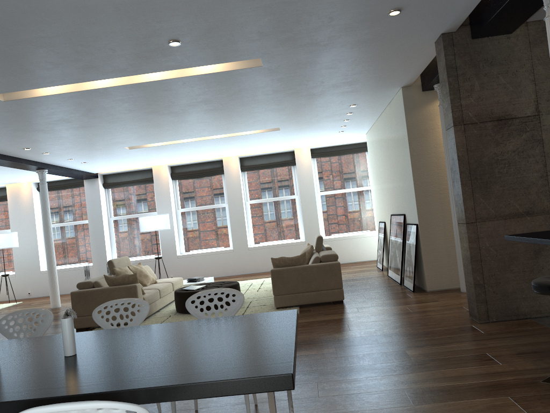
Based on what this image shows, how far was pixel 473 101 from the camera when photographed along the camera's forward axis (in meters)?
4.88

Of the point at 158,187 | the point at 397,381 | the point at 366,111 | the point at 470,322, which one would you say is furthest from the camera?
the point at 158,187

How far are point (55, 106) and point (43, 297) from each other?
8.09 metres

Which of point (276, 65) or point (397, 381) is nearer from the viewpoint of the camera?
point (397, 381)

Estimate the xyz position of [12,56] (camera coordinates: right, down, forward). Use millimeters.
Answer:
(-2331, -1331, 4223)

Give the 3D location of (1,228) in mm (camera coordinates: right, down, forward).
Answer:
(-7370, 601, 12853)

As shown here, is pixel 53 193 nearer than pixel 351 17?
No

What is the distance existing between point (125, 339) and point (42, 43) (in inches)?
109

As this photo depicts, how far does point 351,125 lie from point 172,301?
15.9 feet

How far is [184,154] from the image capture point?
10.7 meters

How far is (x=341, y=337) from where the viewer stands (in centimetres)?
491

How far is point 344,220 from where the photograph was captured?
40.3 feet

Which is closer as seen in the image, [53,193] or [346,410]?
[346,410]

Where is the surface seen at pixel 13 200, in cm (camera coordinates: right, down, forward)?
(-684, -15, 1247)

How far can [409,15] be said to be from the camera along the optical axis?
4.36 m

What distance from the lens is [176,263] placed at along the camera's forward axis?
479 inches

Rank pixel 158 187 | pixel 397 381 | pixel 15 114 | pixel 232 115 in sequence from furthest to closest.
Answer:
pixel 158 187, pixel 232 115, pixel 15 114, pixel 397 381

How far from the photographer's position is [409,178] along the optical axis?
7.14 meters

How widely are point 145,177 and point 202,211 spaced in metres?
1.74

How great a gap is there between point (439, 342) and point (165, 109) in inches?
182

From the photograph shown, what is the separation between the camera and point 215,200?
12.5m

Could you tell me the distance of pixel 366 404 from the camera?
10.4 ft

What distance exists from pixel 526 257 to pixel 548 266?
23cm
